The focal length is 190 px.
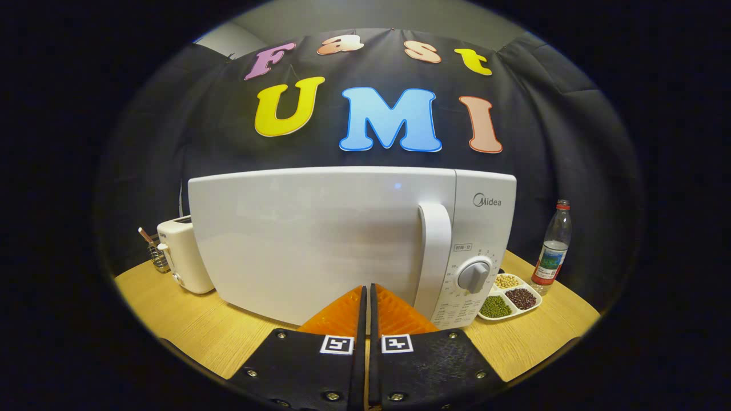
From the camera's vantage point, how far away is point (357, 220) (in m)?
0.149

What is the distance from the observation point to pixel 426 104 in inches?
21.66

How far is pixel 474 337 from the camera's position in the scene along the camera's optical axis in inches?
6.70

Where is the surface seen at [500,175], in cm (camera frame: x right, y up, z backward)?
(11.7, 3.9, -13.7)

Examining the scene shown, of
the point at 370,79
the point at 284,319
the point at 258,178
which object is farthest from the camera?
the point at 370,79

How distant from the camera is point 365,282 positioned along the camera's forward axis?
16.4cm

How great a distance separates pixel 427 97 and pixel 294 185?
2.212 ft

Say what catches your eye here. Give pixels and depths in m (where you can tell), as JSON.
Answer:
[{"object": "grey round dial", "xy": [473, 274], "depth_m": 0.154}, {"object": "microwave", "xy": [320, 240], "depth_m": 0.155}, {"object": "wooden worktop", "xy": [193, 330]}]

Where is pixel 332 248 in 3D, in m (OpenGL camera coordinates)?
(-0.034, -0.035, -0.157)

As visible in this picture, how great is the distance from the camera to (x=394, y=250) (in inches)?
6.09

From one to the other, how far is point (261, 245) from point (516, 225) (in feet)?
2.616

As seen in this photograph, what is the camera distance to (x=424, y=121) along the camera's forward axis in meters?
0.560

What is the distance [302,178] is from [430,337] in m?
0.150

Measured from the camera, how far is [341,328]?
0.263ft

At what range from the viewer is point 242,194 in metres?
0.148

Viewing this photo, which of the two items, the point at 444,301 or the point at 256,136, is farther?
the point at 256,136

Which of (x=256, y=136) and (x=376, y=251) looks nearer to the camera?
(x=376, y=251)

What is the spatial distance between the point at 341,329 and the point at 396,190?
0.115 meters
